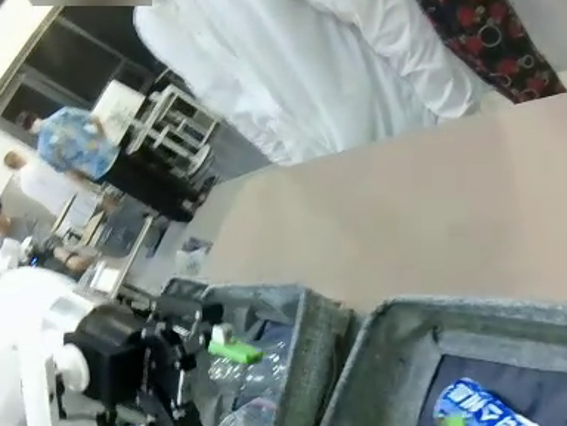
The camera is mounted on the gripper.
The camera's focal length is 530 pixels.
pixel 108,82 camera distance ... 5.593 metres
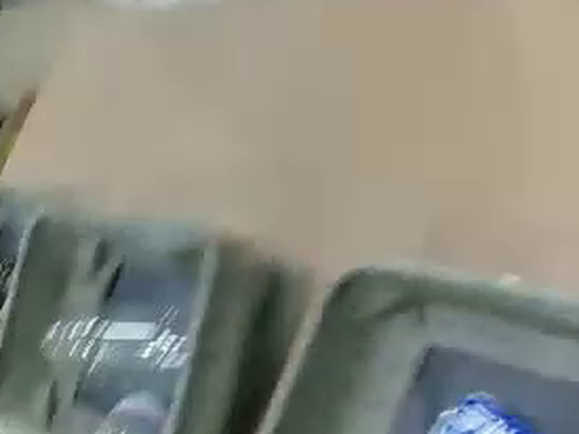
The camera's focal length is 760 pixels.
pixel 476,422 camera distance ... 0.433 metres
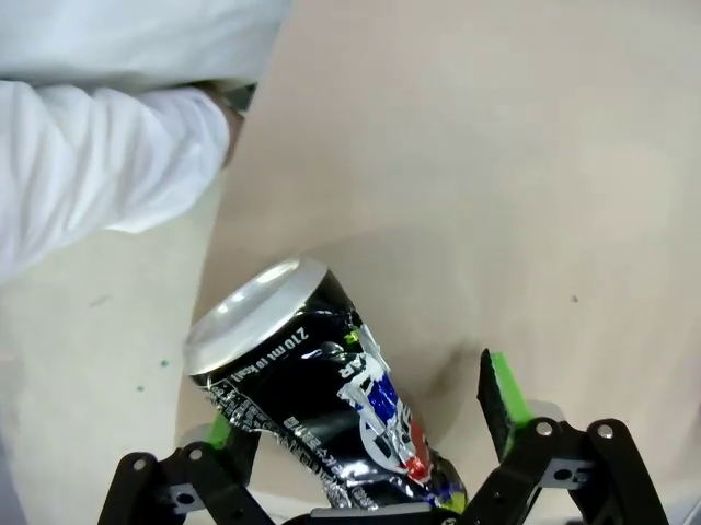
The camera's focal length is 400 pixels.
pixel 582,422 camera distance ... 0.170 metres
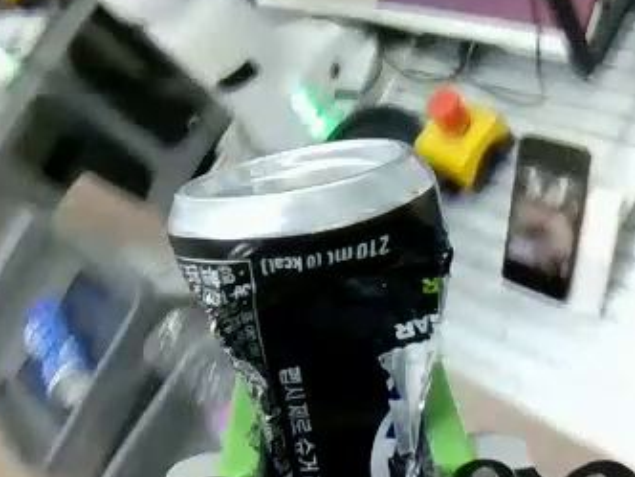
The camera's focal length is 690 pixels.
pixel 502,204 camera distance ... 0.712 metres
